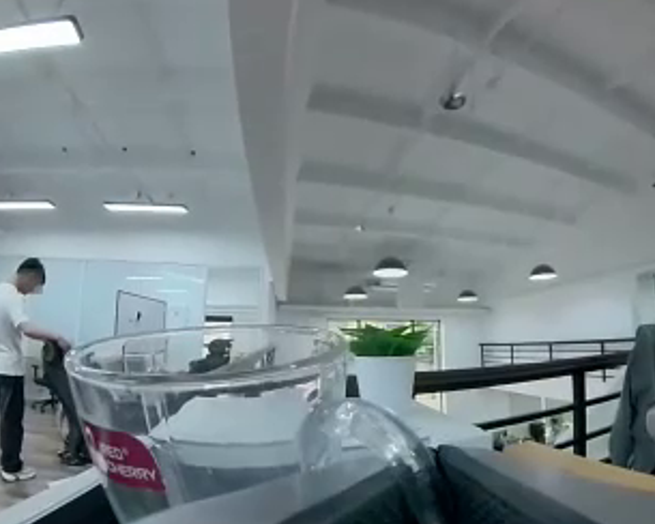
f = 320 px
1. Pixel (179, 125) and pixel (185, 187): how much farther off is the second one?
1.41 m
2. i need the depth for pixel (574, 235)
5.66 m
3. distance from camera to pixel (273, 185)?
2.37 m
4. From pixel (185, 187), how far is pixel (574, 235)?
7.64 m
